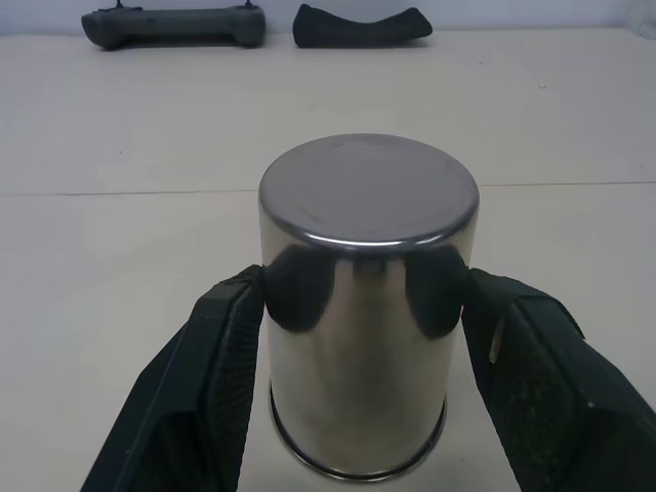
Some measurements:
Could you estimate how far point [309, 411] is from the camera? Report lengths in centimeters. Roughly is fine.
about 11 centimeters
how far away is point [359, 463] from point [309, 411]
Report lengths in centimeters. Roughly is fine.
about 2 centimeters
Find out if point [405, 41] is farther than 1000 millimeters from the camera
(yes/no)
no
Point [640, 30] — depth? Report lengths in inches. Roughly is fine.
about 20 inches
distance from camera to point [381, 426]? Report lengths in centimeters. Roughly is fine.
about 10 centimeters
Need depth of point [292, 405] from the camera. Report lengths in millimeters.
about 109 millimeters
